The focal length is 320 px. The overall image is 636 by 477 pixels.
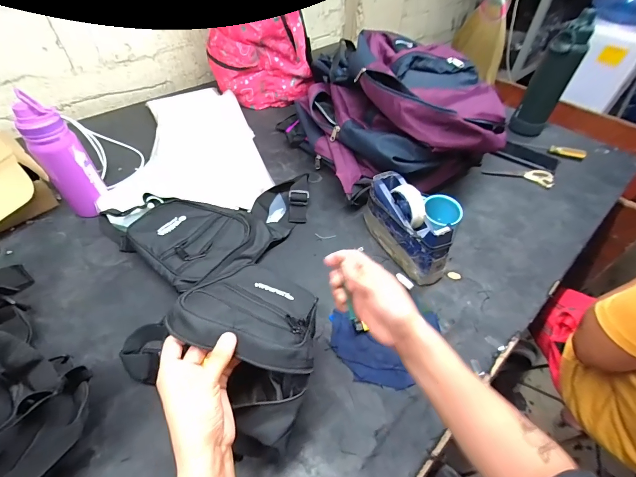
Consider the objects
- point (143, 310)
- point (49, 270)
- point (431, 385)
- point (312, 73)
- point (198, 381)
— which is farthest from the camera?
point (312, 73)

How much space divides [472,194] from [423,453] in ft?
1.84

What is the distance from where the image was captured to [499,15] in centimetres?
139.9

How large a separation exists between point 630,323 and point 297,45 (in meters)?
0.95

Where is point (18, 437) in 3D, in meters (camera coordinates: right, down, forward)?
(-0.311, 0.206, 0.328)

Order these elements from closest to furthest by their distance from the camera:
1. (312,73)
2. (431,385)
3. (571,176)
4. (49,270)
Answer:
(431,385) < (49,270) < (571,176) < (312,73)

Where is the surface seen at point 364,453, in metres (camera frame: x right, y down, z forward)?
(0.062, 0.282, 0.414)

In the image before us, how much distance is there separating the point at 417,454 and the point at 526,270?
404 mm

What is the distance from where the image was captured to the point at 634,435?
0.52 m

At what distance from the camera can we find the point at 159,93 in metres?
1.08

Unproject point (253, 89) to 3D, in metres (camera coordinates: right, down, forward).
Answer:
(-0.198, -0.460, 0.974)

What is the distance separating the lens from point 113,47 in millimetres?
941

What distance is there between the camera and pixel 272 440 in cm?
34.2

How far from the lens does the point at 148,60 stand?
1.01m

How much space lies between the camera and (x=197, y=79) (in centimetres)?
112.9

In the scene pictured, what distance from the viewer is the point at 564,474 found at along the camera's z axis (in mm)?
282

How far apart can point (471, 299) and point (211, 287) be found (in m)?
0.45

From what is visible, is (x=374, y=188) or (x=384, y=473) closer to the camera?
(x=384, y=473)

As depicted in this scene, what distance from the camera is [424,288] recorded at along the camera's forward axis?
1.916 feet

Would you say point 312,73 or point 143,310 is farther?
point 312,73

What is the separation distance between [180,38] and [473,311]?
1171 millimetres

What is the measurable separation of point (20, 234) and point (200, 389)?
647mm
